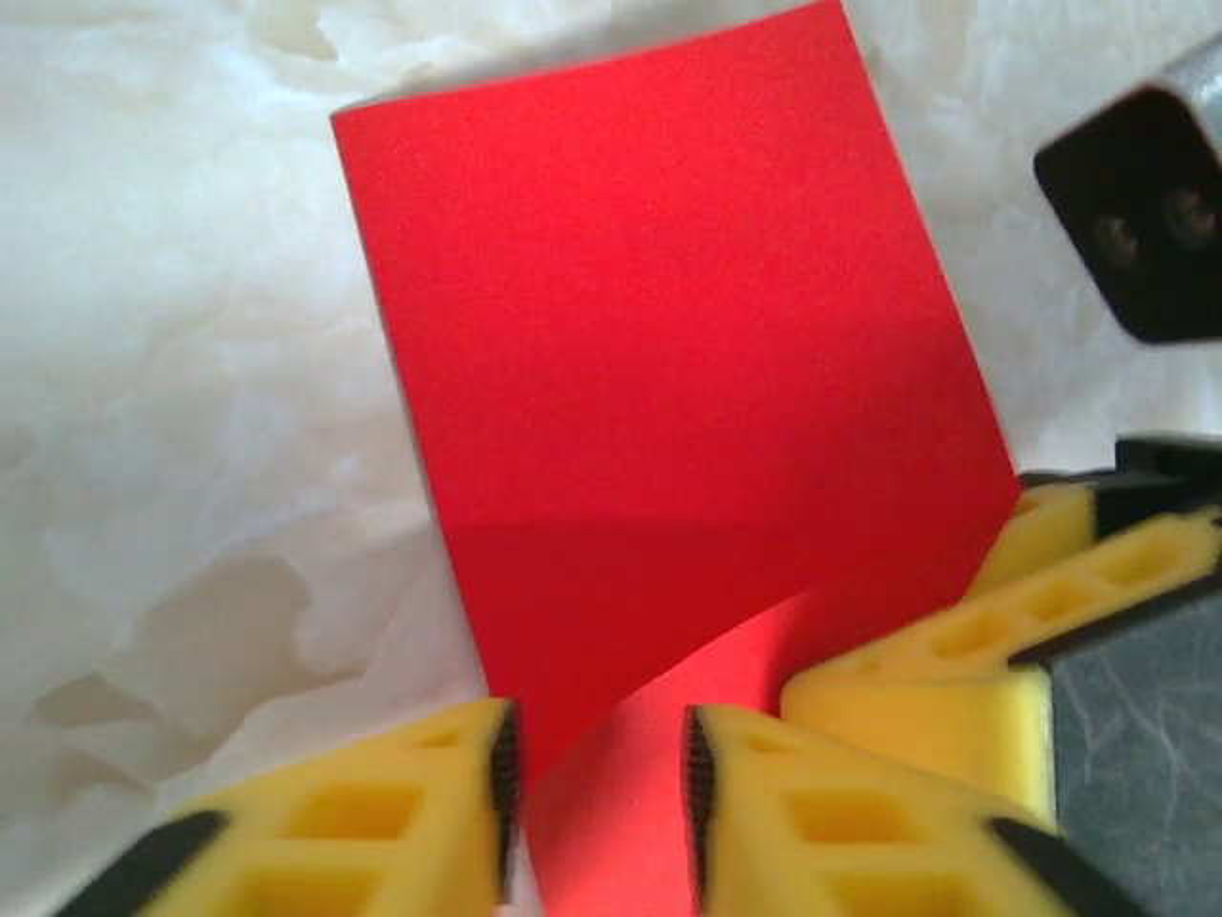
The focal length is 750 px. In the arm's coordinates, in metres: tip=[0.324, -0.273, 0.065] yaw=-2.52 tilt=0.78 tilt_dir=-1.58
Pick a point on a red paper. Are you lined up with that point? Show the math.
Red paper: pixel (697, 400)
Spot straight below the gripper: (464, 689)
Offset right in the image ≈ 0.037 m
Offset up in the image ≈ 0.053 m
Image right, in the arm's axes = (cos(yaw), sin(yaw)) = (cos(-2.52), sin(-2.52)) = (-0.813, -0.582)
Image up, in the arm's axes = (-sin(yaw), cos(yaw)) = (0.582, -0.813)
Move = offset right * image right + offset up * image up = 0.037 * (-0.813, -0.582) + 0.053 * (0.582, -0.813) = (0.001, -0.065) m
Target = tip + move = (0.324, -0.273) + (0.001, -0.065) = (0.325, -0.338) m
Distance to move = sqrt(0.001^2 + (-0.065)^2) = 0.065 m
Lined up (within 0.02 m)? 0.065 >= 0.02, so no
